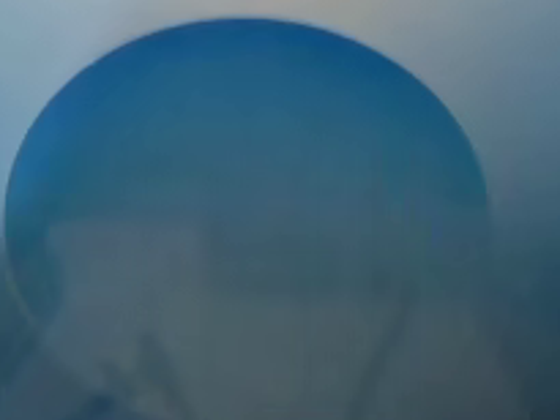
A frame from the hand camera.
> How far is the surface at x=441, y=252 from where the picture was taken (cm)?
I'd say 8.1 cm.
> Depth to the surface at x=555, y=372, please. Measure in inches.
The camera is 3.5 in from the surface at x=555, y=372.
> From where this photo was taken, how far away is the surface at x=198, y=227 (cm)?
7.9 cm from the camera.
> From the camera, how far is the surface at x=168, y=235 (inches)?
Maybe 3.1 in.
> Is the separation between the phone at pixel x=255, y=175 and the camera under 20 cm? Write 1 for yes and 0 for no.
1
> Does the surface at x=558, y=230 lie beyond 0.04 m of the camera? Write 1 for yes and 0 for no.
1
